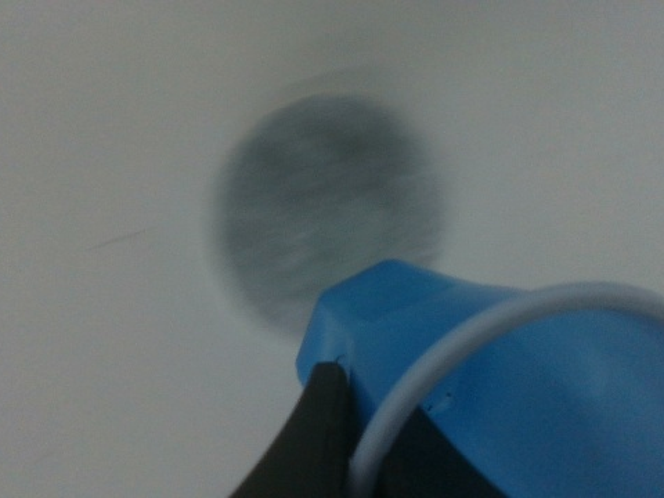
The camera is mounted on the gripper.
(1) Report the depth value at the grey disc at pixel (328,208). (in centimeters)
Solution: 22.3 cm
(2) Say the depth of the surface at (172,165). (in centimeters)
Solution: 21.4 cm
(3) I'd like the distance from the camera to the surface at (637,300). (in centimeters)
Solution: 26.5 cm
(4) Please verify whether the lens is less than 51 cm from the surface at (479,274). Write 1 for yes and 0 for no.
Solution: 1
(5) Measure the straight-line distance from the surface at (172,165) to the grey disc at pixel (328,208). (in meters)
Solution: 0.055 m
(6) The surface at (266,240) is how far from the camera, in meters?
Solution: 0.217 m
